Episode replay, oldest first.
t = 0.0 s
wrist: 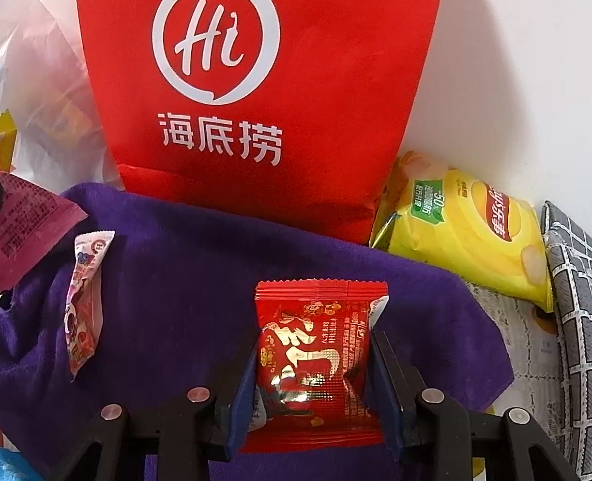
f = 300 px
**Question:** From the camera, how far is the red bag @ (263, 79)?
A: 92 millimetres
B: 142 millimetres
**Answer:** B

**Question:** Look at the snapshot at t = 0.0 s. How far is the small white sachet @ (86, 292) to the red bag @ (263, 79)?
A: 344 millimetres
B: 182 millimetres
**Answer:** B

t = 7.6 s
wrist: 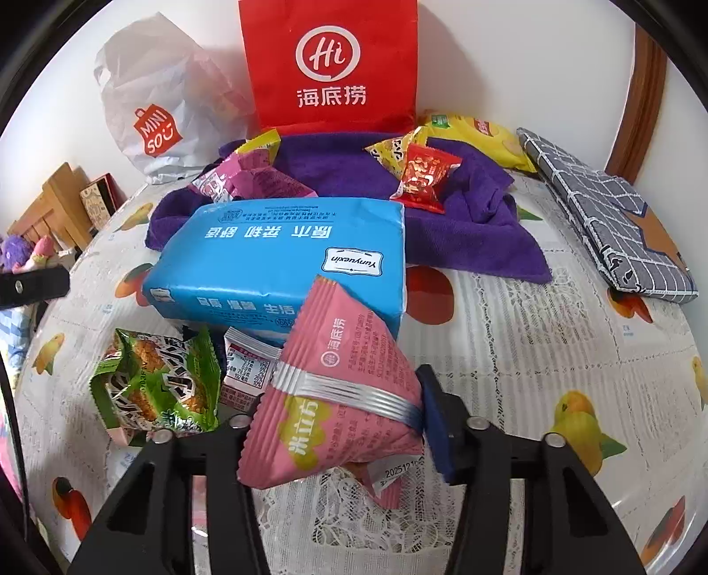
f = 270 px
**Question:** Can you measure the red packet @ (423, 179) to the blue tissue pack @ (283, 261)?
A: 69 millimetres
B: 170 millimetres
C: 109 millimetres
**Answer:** B

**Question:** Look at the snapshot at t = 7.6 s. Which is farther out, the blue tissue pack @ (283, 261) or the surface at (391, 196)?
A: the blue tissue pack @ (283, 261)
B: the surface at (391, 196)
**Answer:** B

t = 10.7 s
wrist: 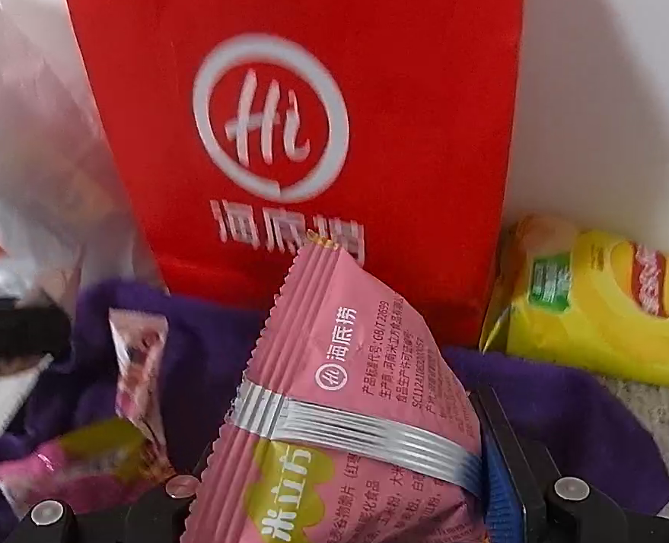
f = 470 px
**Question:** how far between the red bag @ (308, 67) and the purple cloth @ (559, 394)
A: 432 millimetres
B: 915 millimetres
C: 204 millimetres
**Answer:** C

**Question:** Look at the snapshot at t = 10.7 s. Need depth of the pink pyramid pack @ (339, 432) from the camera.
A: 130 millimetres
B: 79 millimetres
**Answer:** B

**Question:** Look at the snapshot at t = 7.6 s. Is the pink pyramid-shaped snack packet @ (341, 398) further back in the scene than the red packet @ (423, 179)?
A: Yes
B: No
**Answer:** B

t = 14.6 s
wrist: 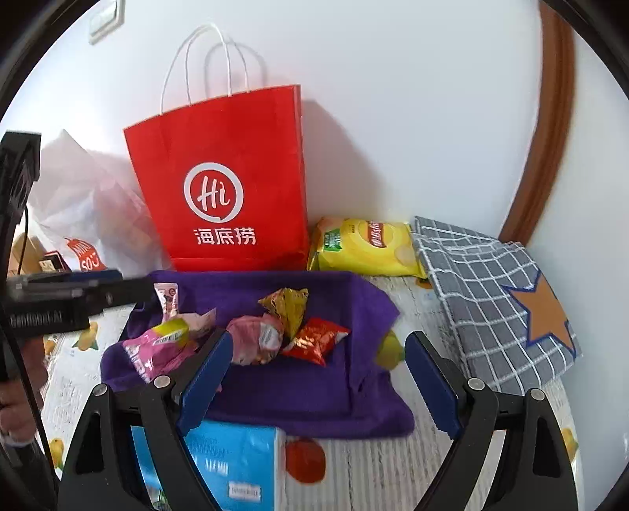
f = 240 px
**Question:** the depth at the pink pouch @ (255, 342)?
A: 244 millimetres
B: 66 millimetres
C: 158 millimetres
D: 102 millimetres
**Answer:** A

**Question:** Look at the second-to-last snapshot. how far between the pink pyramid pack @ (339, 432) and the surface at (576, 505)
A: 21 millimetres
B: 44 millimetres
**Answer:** B

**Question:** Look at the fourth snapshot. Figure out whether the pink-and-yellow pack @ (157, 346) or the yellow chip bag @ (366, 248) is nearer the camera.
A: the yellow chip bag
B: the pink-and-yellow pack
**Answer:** B

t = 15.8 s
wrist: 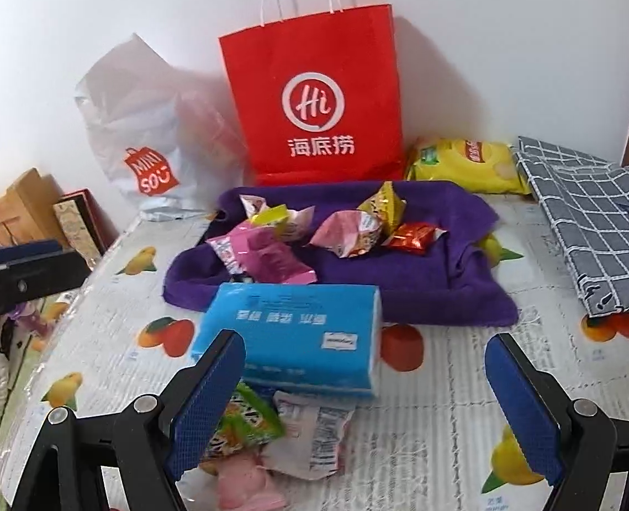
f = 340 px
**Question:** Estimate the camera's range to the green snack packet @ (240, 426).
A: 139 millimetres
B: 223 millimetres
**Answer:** B

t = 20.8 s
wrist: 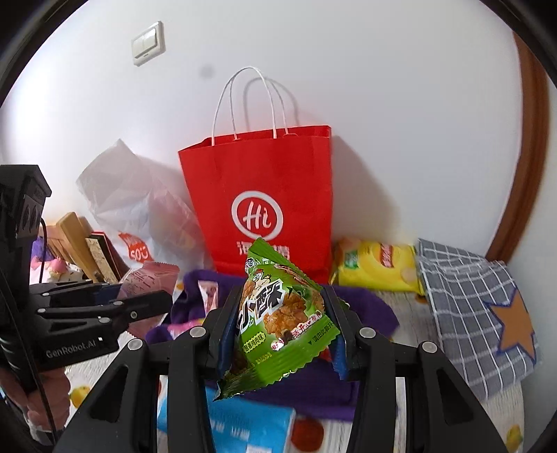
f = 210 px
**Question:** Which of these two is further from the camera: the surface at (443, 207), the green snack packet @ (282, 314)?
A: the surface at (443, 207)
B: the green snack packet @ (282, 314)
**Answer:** A

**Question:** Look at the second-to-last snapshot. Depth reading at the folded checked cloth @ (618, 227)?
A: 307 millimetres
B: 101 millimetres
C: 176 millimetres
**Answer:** A

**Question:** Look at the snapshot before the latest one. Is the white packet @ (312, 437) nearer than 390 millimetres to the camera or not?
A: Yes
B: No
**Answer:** A

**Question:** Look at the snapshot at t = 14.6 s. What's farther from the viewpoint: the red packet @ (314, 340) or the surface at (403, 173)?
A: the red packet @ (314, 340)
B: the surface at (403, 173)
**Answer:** B

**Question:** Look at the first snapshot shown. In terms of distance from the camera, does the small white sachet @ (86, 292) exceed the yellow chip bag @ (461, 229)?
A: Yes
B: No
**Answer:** B

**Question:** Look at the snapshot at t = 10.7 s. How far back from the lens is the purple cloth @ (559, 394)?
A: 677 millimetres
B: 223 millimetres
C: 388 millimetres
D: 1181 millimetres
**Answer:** B

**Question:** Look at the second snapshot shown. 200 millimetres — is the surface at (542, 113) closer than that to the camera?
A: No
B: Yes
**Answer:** A

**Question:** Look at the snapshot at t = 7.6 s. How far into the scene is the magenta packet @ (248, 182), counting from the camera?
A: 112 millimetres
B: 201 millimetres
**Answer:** B

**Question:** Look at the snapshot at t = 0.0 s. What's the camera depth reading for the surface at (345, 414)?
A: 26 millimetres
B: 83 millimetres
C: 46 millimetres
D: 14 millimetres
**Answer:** B

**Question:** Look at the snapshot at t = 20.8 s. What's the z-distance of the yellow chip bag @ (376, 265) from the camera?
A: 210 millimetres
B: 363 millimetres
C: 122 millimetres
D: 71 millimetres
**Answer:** B

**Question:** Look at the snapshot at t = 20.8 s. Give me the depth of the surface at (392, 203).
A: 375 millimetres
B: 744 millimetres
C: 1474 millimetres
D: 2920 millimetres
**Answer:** A

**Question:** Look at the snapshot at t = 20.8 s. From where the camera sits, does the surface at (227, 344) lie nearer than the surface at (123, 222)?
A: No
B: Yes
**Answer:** B

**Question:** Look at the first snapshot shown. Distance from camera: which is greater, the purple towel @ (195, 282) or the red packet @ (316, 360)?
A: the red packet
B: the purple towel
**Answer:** B

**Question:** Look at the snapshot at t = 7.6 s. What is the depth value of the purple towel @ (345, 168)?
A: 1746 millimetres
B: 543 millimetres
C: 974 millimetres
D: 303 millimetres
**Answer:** D

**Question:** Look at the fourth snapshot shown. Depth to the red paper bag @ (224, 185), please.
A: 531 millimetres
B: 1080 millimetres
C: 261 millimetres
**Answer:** C

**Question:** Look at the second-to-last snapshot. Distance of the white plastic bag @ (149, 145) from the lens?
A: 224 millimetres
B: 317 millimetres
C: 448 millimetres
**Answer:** C

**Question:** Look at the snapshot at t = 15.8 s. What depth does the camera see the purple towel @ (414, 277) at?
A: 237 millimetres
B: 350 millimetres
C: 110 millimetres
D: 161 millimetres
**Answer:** B

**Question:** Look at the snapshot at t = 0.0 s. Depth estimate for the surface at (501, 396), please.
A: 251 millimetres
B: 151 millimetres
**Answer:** B

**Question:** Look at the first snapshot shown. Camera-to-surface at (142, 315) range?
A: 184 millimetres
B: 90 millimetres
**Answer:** A

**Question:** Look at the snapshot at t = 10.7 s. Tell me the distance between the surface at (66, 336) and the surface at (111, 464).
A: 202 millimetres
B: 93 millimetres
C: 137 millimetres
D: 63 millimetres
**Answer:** D

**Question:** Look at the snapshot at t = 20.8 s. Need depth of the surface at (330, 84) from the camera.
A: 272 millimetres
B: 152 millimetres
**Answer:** A

